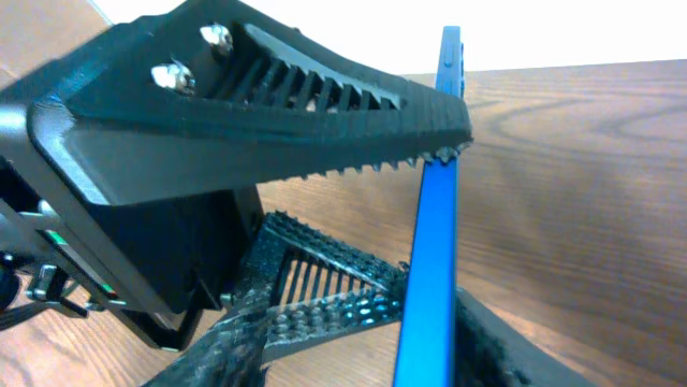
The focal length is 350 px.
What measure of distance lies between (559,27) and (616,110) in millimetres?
115

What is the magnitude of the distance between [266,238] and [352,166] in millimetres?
96

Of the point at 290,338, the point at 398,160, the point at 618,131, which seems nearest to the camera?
the point at 398,160

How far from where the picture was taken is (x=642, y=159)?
311 mm

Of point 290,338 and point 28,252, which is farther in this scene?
point 290,338

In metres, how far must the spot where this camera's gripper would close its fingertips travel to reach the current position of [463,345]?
0.036

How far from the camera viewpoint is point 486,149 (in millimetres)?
383

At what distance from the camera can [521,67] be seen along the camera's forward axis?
1.452 ft

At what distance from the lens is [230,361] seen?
0.241ft

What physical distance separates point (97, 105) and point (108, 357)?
47.7 centimetres

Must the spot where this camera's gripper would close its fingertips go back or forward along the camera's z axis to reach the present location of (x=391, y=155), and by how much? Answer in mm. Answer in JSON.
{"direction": "back", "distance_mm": 21}

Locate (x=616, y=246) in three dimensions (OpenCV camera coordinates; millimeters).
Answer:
(221, 44, 276)

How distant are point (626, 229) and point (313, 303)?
0.284m

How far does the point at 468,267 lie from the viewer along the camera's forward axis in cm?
31.1

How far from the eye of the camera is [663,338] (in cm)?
23.2

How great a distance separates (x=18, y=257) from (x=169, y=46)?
3.18 inches

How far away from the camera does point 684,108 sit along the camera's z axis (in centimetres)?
32.6

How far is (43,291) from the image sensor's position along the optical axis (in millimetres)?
94

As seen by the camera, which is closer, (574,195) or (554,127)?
(574,195)

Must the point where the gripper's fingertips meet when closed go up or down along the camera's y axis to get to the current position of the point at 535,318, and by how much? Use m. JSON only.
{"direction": "down", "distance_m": 0.063}

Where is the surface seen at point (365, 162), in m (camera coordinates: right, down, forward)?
(0.005, -0.006, 0.073)

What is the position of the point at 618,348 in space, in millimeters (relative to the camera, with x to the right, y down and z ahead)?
(191, 108, 237)

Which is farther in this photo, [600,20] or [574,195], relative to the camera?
[600,20]

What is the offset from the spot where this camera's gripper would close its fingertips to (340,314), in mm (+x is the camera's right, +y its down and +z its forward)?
(0, 11, 34)

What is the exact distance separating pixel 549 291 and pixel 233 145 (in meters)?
0.295

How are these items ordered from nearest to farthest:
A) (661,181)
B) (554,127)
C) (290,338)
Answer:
(290,338) < (661,181) < (554,127)

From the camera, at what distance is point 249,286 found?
5.53 inches
